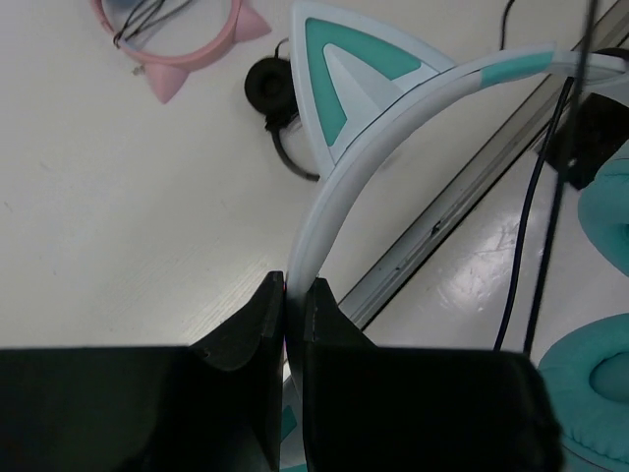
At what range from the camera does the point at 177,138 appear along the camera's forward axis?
0.48 metres

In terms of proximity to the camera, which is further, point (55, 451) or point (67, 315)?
point (67, 315)

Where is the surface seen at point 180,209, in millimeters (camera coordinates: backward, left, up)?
(-469, 163, 36)

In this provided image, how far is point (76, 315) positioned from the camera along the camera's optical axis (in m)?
0.45

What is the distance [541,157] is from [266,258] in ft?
1.19

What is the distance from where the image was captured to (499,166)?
1.594 ft

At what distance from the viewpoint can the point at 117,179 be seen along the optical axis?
0.47 meters

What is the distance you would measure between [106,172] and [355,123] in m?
0.45

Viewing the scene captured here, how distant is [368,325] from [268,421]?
391mm

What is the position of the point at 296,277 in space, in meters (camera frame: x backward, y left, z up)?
(-0.128, 0.006, -0.013)

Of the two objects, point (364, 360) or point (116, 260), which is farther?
point (116, 260)

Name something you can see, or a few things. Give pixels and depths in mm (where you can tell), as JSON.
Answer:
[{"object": "cat ear", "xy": [344, 84], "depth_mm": 119}, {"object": "whitish-teal band", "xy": [324, 211]}]

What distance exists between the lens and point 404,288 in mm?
460

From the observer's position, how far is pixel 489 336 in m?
0.45

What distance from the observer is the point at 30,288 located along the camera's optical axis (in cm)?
45.3

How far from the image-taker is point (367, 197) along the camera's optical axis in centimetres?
47.5

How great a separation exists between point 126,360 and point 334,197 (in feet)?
0.31

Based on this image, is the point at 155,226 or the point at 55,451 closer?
the point at 55,451
